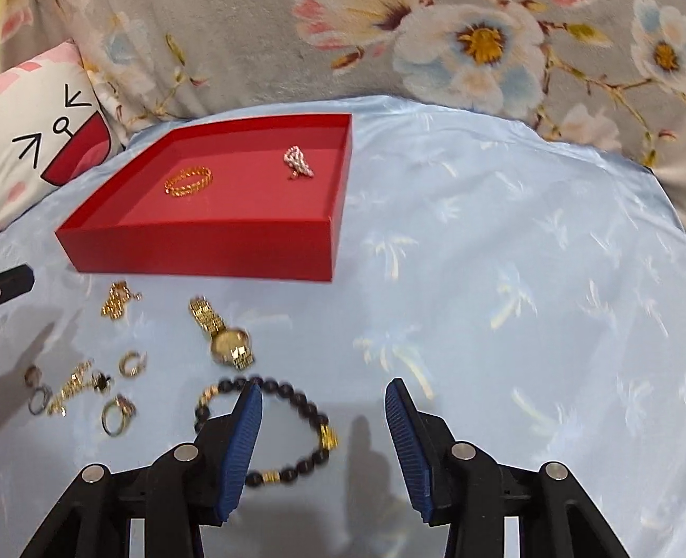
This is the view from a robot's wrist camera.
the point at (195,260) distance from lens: 8 inches
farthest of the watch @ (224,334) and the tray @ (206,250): The tray
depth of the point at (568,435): 5 inches
